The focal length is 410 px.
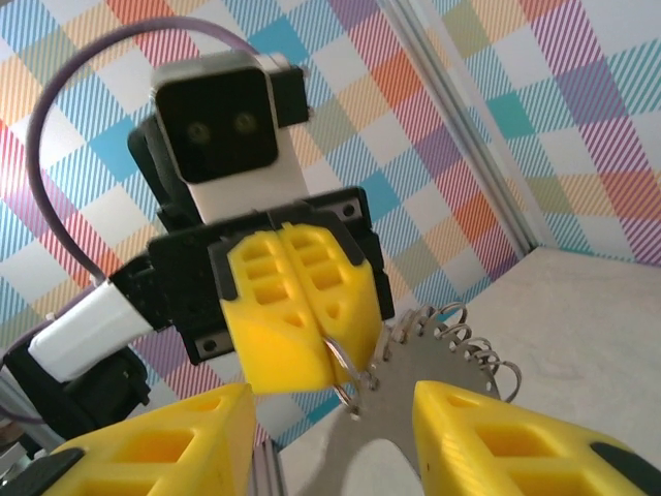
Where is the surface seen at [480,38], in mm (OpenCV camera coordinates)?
(269, -365, 698)

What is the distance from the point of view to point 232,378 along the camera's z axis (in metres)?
0.83

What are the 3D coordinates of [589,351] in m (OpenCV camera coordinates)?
(0.382, 0.148, 0.582)

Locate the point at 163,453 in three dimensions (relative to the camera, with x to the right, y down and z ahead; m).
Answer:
(-0.029, 0.037, 0.073)

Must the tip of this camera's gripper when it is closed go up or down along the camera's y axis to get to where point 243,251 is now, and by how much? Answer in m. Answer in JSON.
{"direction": "up", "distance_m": 0.034}

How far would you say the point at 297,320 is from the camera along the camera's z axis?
0.396 ft

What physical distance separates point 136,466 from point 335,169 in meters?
0.80

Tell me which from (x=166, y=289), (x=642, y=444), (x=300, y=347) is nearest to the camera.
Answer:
(x=300, y=347)

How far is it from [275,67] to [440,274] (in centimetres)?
82.3

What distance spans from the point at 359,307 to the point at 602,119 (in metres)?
0.65

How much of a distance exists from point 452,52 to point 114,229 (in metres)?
0.73

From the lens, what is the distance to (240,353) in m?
0.13

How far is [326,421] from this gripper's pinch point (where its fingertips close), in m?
0.78

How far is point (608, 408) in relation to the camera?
496mm

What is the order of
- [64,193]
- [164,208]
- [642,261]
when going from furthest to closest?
[64,193] → [642,261] → [164,208]

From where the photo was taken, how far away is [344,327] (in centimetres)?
11.6

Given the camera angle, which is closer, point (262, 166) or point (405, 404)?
point (405, 404)

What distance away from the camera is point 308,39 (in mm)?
788

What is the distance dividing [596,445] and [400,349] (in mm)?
66

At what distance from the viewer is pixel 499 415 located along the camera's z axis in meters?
0.07

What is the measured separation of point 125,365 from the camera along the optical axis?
1.508 feet

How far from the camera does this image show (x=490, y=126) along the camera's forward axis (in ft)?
2.69

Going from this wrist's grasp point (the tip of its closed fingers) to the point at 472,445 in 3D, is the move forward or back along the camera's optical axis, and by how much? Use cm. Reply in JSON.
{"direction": "back", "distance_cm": 3.0}

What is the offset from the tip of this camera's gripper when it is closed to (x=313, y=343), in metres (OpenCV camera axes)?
(-0.005, -0.009, 0.019)

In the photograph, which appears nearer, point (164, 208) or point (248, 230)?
point (248, 230)

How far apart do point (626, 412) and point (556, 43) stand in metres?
0.50
